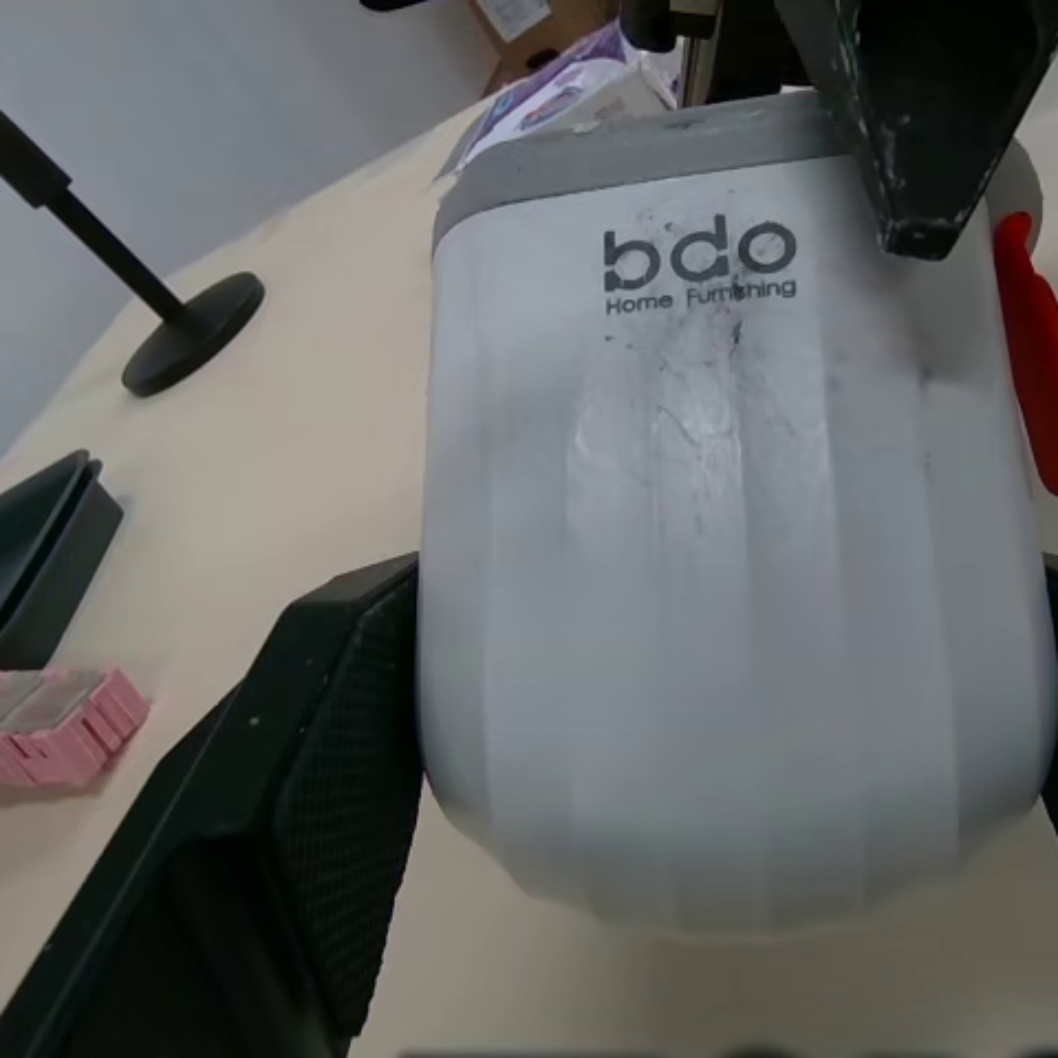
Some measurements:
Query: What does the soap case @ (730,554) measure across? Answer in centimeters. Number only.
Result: 5.7
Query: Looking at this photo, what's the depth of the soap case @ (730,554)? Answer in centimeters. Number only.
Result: 7.4
